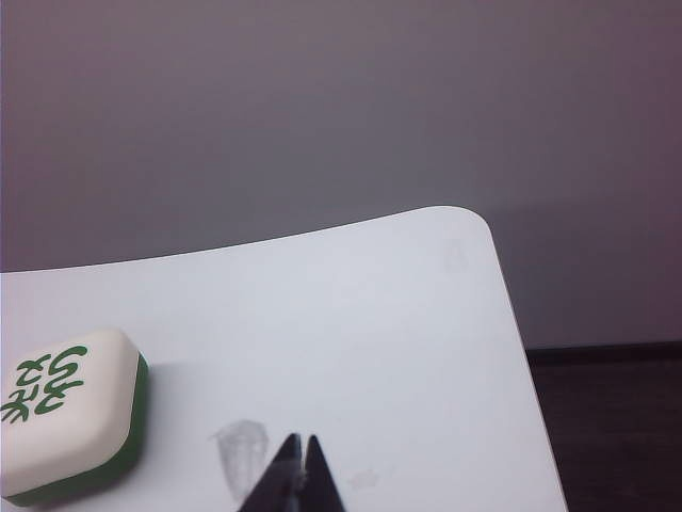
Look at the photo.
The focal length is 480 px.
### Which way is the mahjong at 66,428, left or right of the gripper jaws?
Left.

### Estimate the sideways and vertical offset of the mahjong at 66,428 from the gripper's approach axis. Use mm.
157 millimetres to the left; 152 millimetres down.

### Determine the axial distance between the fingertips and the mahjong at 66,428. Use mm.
Around 123 millimetres.

